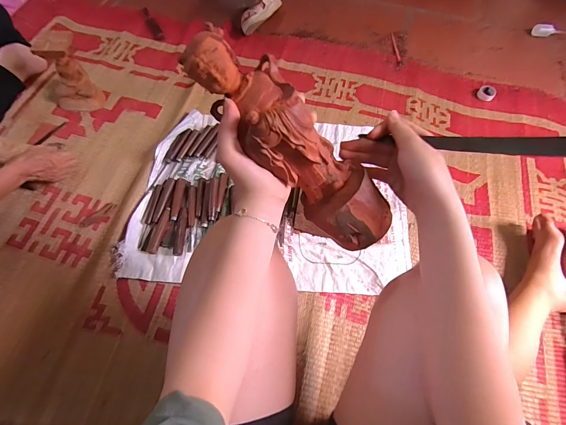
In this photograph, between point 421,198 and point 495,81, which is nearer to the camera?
point 421,198

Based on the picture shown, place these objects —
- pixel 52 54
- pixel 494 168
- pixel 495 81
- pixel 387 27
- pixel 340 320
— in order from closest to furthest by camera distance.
pixel 340 320, pixel 52 54, pixel 494 168, pixel 495 81, pixel 387 27

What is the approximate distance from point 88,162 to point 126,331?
45.6cm

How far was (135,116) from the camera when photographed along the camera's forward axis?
34.91 inches

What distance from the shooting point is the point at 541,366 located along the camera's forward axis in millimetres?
629

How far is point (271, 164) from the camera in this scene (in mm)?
300

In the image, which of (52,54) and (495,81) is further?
(495,81)

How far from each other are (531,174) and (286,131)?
2.838ft

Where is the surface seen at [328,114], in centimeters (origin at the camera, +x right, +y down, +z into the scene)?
(13.3, -28.7, 89.8)

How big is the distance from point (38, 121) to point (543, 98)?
59.25 inches

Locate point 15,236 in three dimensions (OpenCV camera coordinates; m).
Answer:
(-0.629, 0.056, 0.717)

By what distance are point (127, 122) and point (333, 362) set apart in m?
0.83

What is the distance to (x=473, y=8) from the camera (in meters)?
1.11

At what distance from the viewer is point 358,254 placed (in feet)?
2.35

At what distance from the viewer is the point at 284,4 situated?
1.07 m

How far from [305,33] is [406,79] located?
0.37m

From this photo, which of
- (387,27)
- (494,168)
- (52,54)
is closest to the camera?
(52,54)

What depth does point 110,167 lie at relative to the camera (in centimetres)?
80.2

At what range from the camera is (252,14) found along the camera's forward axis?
3.094 feet

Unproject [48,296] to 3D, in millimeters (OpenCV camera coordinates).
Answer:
(-502, 179, 653)

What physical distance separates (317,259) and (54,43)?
0.82m

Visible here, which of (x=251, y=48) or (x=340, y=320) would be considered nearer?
(x=340, y=320)

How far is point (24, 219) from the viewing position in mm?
739
